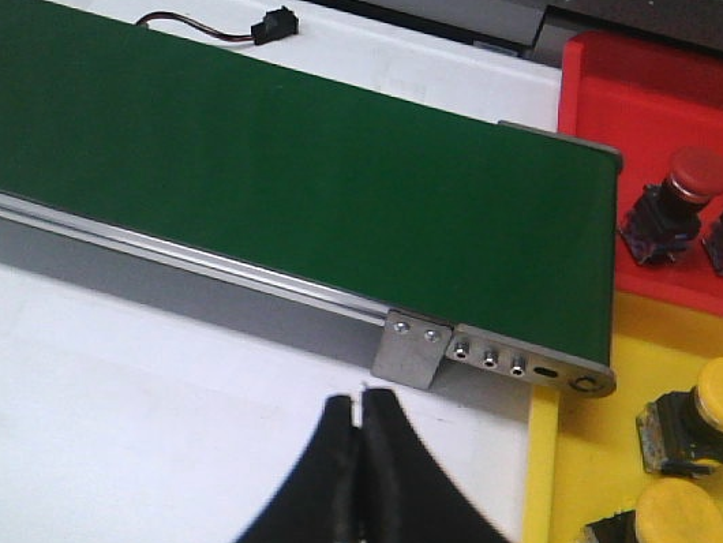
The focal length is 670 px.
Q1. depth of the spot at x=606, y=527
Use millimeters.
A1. Somewhere near 316 mm.

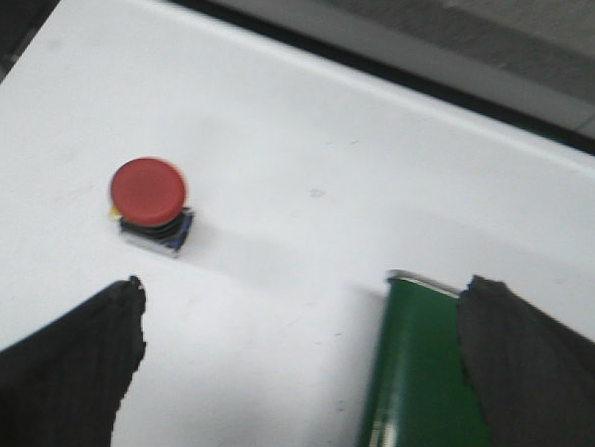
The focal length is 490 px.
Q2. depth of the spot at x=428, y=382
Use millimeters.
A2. Somewhere near 245 mm.

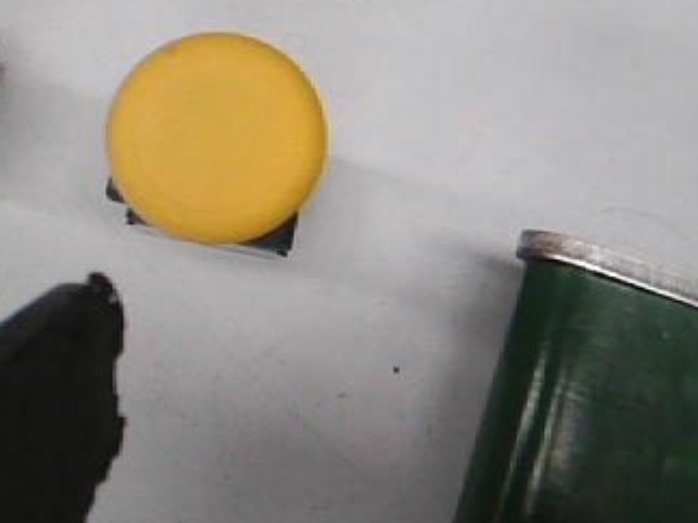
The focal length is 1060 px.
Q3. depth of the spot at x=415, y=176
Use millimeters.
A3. Somewhere near 274 mm.

